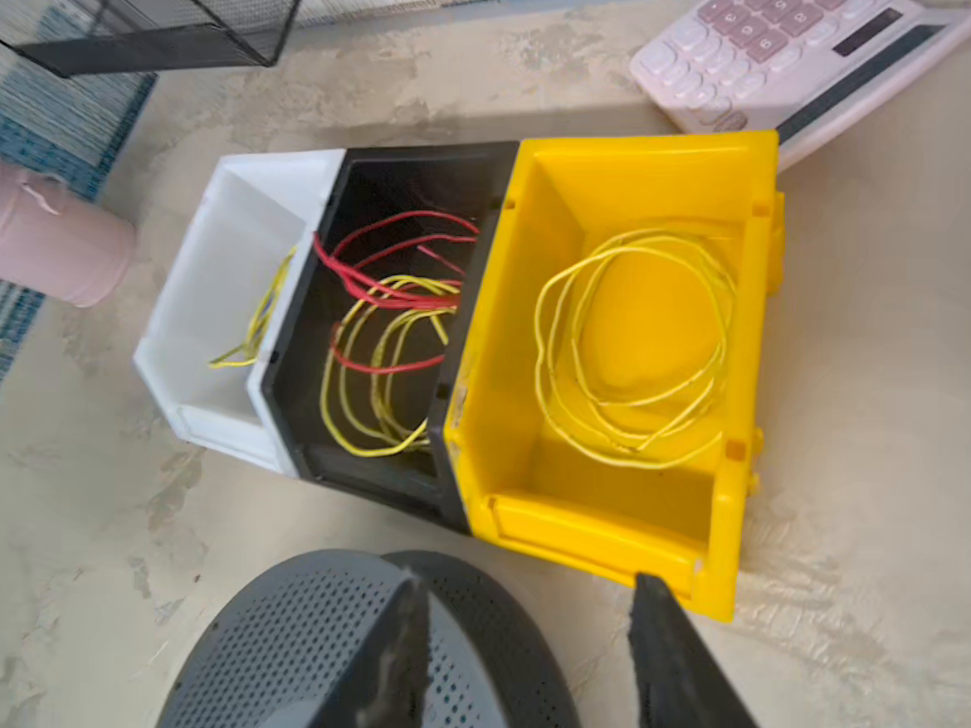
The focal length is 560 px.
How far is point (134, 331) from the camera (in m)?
0.505
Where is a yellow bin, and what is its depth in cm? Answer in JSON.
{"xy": [608, 520], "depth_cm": 24.1}
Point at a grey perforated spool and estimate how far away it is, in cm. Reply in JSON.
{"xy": [270, 654], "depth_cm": 25.5}
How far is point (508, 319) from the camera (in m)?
0.272
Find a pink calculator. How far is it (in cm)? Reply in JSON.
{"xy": [802, 43], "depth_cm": 30.1}
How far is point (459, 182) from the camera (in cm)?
32.1
